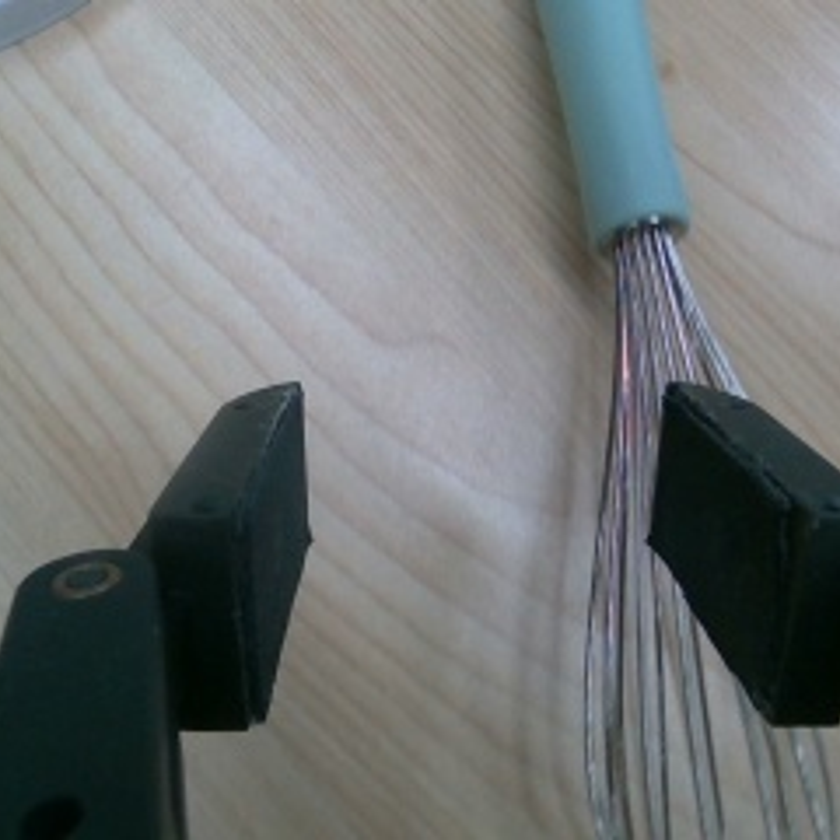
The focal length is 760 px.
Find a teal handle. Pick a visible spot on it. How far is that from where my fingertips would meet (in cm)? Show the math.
Where the fingertips would meet: pixel (499, 464), depth ≈ 11.2 cm
Teal handle: pixel (596, 40), depth ≈ 17.3 cm
Ahead = object depth − fingertip depth = 17.3 − 11.2 = 6.1 cm
Right of the fingertips ≈ 2.7 cm
Down from the fingertips ≈ -9.3 cm
Total distance = √(ahead² + right² + down²) = √(6.1² + 2.7² + (-9.3)²) = 11.4 cm
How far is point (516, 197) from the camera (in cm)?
18.6
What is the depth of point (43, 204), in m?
0.17
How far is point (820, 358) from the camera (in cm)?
18.8
